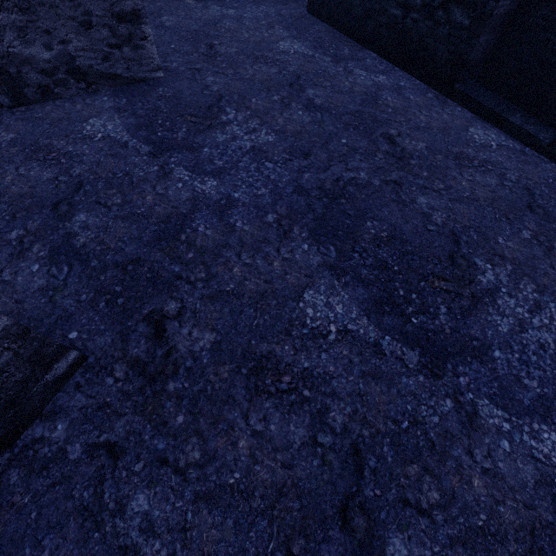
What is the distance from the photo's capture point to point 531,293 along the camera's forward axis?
237 cm

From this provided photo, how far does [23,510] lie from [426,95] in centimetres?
579

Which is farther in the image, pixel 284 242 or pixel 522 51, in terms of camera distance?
pixel 522 51

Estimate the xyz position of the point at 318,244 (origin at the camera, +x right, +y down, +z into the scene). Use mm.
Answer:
(366, -303, 2520)

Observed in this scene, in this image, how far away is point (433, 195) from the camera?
2.93m

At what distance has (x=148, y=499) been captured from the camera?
1.55 m

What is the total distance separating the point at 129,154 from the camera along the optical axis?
3.02 m

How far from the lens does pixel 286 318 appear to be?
2.14 meters

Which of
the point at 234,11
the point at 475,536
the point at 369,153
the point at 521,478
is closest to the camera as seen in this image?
the point at 475,536

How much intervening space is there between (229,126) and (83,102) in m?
1.89

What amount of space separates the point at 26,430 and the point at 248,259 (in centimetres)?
182

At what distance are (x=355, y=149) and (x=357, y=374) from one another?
2.57 metres

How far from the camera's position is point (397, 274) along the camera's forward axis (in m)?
2.40

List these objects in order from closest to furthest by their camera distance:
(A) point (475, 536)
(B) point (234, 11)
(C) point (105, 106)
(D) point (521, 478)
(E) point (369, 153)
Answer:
1. (A) point (475, 536)
2. (D) point (521, 478)
3. (E) point (369, 153)
4. (C) point (105, 106)
5. (B) point (234, 11)

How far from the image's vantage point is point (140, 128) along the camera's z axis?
10.7ft

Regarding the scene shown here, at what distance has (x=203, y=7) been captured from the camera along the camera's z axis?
5.26 metres

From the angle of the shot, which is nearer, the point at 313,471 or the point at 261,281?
the point at 313,471

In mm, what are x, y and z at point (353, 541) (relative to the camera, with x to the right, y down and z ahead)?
(406, 1425, 1502)

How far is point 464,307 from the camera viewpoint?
2.27m

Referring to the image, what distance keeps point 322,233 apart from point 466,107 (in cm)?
316

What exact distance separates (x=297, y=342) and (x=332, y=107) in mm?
3260

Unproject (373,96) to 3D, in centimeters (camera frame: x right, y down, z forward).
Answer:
(134, -254, 389)

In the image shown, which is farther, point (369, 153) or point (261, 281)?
point (369, 153)
